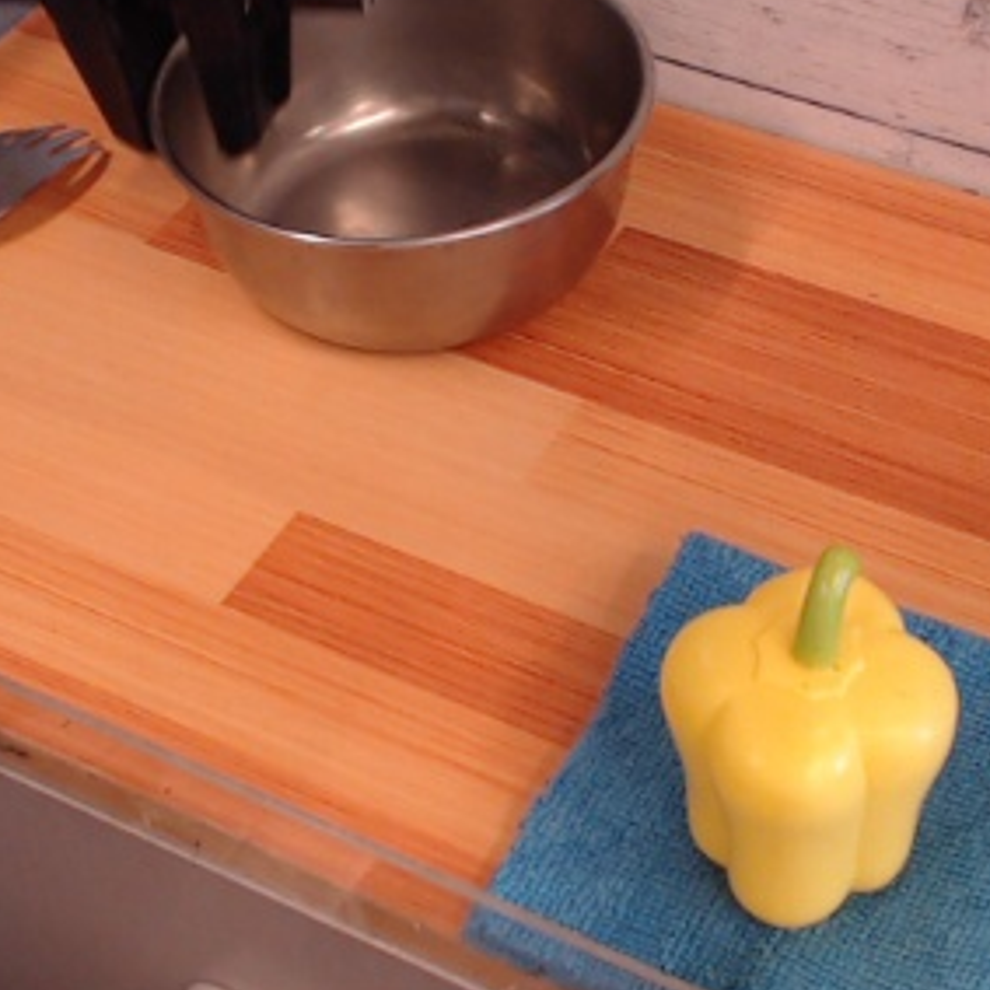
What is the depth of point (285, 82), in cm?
52.0
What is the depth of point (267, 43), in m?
0.51
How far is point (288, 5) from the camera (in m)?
0.49
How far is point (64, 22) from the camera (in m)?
0.50
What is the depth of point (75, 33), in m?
0.50
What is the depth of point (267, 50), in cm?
51.5
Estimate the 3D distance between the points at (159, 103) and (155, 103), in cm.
0.2
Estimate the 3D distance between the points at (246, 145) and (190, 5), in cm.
3.9
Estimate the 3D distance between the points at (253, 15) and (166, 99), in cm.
5.2
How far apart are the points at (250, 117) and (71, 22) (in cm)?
4.6
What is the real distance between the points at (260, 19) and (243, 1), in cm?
1.0
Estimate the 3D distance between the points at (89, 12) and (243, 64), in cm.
3.8
